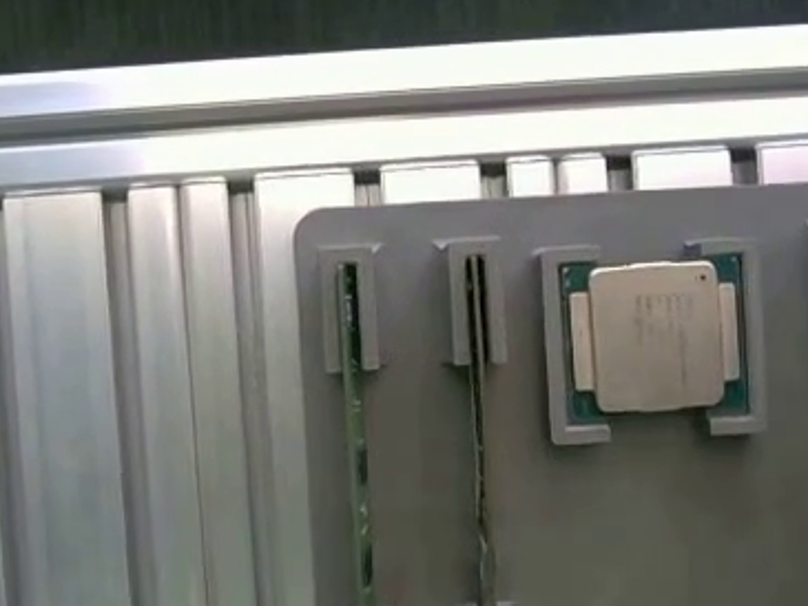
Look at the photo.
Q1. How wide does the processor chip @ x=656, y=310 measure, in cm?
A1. Probably around 3.8 centimetres.

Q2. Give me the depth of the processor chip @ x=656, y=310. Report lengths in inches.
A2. Roughly 10.0 inches from the viewpoint.

